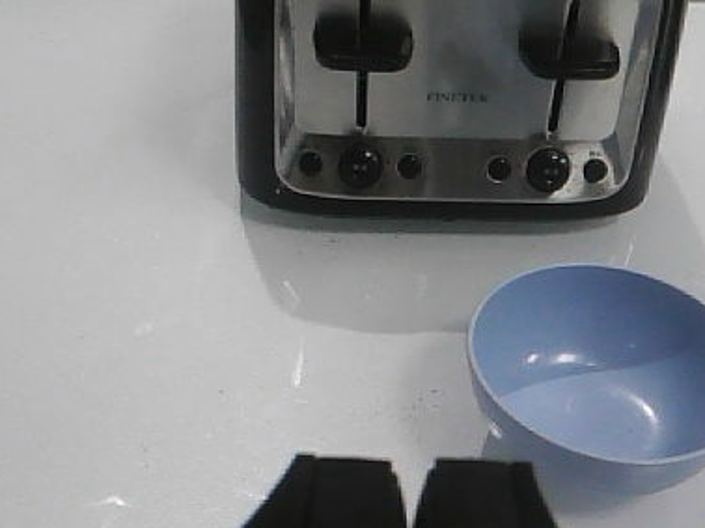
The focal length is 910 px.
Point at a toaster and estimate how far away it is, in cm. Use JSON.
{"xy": [446, 64], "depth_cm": 52.4}
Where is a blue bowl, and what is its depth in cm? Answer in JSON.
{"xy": [612, 381], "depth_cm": 48.5}
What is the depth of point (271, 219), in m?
0.593
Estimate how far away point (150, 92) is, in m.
0.706
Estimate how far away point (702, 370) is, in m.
0.460
